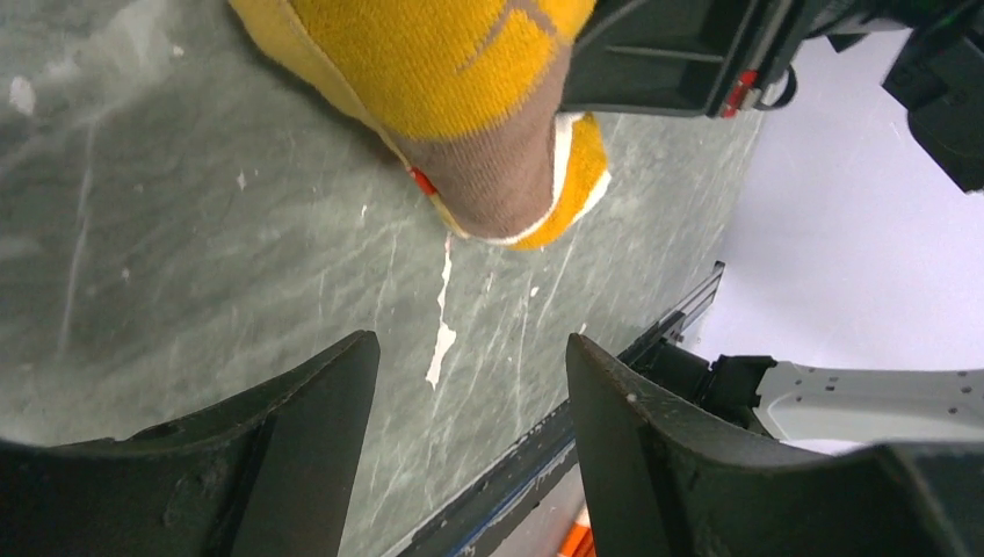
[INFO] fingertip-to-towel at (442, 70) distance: 75 mm
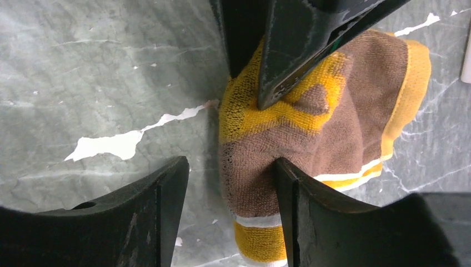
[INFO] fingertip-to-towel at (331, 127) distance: 75 mm
